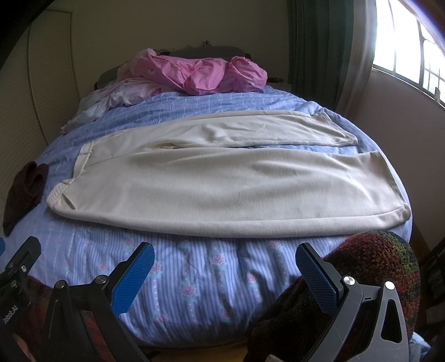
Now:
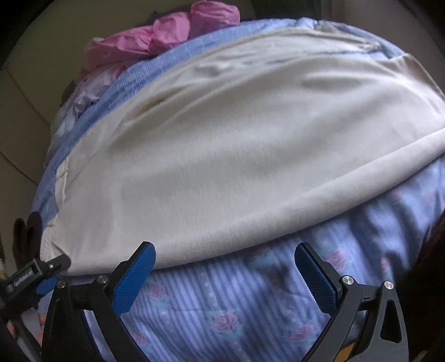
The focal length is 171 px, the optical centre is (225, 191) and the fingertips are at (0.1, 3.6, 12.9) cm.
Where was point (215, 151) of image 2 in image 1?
[185, 189]
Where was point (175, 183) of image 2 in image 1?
[160, 197]
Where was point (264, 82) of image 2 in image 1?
[229, 159]
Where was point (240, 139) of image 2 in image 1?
[199, 188]
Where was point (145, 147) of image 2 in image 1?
[152, 170]
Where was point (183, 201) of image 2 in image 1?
[160, 206]
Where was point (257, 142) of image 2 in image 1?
[206, 193]
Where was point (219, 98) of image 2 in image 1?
[200, 161]
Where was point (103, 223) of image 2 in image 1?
[112, 199]
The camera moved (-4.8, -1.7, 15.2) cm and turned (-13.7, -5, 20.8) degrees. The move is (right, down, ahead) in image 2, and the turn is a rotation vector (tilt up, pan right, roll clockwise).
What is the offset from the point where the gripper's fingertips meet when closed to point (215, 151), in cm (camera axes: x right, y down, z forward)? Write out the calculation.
Match in image 1: (185, 189)
Lens distortion: small
Without the rotation = (185, 189) rotated by (13.7, 5, -20.8) degrees = (194, 160)
Disparity in x = 194 - 215 = -21 px
Pixels from centre = 194 - 225 = -31 px
Depth = (focal length * move right - pixels from centre * move ahead) / disparity = (171 * (-4.8) - (-31) * 15.2) / (-21) = (-820.8 - (-471.2)) / (-21) = -349.6 / (-21) = 16.6 cm
Right of the camera = (x - centre x) * depth / focal length = (215 - 225) * 16.6 / 171 = -1.0 cm
Down from the camera = (y - centre y) * depth / focal length = (151 - 191) * 16.6 / 171 = -3.9 cm
Offset = (right, down, depth) - fingertips = (-1.0, -3.9, 16.6) - (0.1, 3.6, 12.9) = (-1.1, -7.5, 3.7) cm
Between the fingers? no
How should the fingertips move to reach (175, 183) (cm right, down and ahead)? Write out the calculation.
Match in image 1: (160, 197)
Lens distortion: small
Without the rotation = (160, 197) rotated by (13.7, 5, -20.8) degrees = (175, 177)
Disparity in y = 177 - 183 = -6 px, too small to triangulate
Depth ≈ 15.9 cm
Right of the camera = (x - centre x) * depth / focal length = (175 - 225) * 15.9 / 171 = -4.6 cm
Down from the camera = (y - centre y) * depth / focal length = (183 - 191) * 15.9 / 171 = -0.7 cm
Offset = (right, down, depth) - fingertips = (-4.6, -0.7, 15.9) - (0.1, 3.6, 12.9) = (-4.7, -4.3, 3.0) cm
Between the fingers? no
